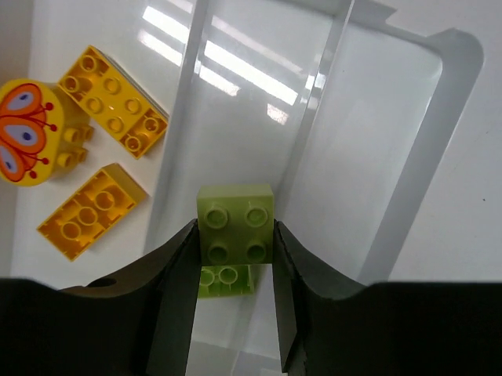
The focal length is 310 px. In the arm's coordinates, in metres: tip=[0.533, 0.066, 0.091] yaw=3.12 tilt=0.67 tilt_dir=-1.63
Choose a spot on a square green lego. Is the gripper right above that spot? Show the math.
Square green lego: at (234, 213)
Spot straight below the gripper: (238, 226)
Offset right in the image: about -0.001 m
Offset up in the image: about 0.013 m
Image right, in the arm's axes = (cos(yaw), sin(yaw)) = (cos(3.12), sin(3.12)) = (-1.000, 0.022)
Image up, in the arm's axes = (-sin(yaw), cos(yaw)) = (-0.022, -1.000)
Move = offset right * image right + offset up * image up = -0.001 * (-1.000, 0.022) + 0.013 * (-0.022, -1.000) = (0.001, -0.013) m
New position = tip + move = (0.533, 0.066) + (0.001, -0.013) = (0.534, 0.053) m
Length of the move = sqrt(0.001^2 + (-0.013)^2) = 0.013 m
Lined up (within 0.02 m)? 0.013 < 0.02, so yes
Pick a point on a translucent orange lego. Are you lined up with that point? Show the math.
Translucent orange lego: at (110, 193)
Spot straight below the gripper: (238, 226)
Offset right in the image: about -0.081 m
Offset up in the image: about 0.005 m
Image right, in the arm's axes = (cos(yaw), sin(yaw)) = (cos(3.12), sin(3.12)) = (-1.000, 0.022)
Image up, in the arm's axes = (-sin(yaw), cos(yaw)) = (-0.022, -1.000)
Move = offset right * image right + offset up * image up = -0.081 * (-1.000, 0.022) + 0.005 * (-0.022, -1.000) = (0.081, -0.007) m
New position = tip + move = (0.533, 0.066) + (0.081, -0.007) = (0.614, 0.059) m
Length of the move = sqrt(0.081^2 + (-0.007)^2) = 0.081 m
Lined up (within 0.02 m)? 0.081 >= 0.02, so no
